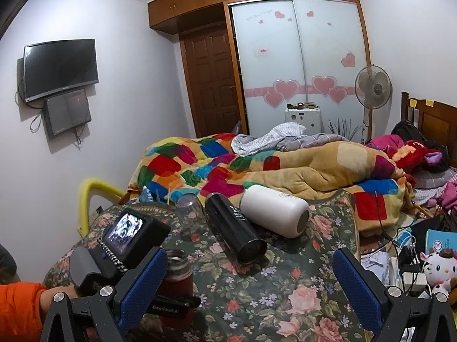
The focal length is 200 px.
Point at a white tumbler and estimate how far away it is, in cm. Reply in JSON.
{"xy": [283, 213], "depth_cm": 36.0}
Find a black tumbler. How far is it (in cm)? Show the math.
Location: (234, 227)
Edges: (221, 236), (245, 218)
Apparent size = √((245 - 221)² + (236 - 218)²) = 30 px
True size ≈ 5.8 cm
Distance = focal length × true size / apparent size = 200 × 5.8 / 30 = 38.7 cm
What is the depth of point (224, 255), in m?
0.383
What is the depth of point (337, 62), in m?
1.618
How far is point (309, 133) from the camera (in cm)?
179.1
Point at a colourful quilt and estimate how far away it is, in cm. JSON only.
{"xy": [175, 166], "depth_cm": 92.2}
